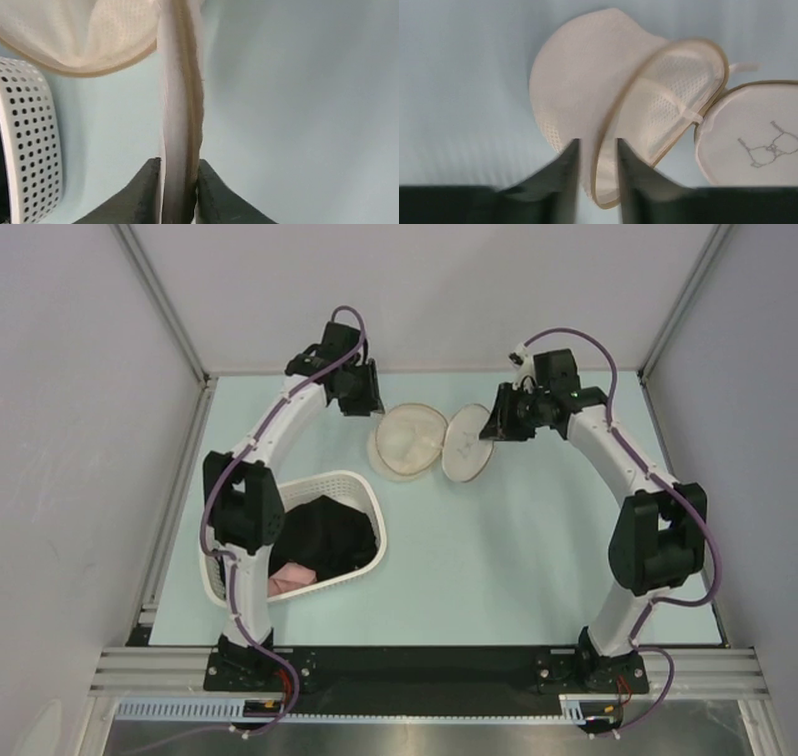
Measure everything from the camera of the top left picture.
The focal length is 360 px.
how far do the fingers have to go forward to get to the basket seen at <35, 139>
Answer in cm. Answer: 14.3 cm
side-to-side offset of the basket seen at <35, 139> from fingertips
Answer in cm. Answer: Left 14.7 cm
